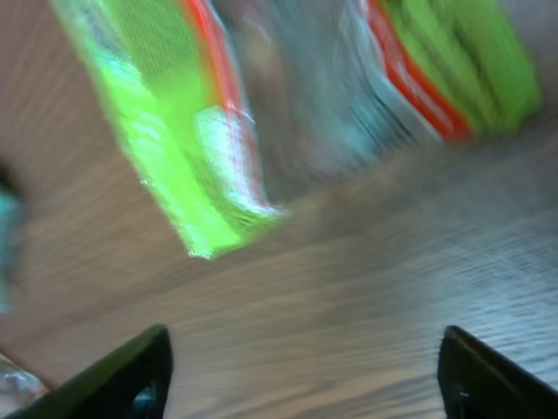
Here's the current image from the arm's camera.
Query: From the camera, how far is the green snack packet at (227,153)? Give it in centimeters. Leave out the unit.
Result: 17.5
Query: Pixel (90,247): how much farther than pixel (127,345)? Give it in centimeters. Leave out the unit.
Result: 17.0
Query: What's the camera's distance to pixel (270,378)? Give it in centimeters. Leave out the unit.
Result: 21.9
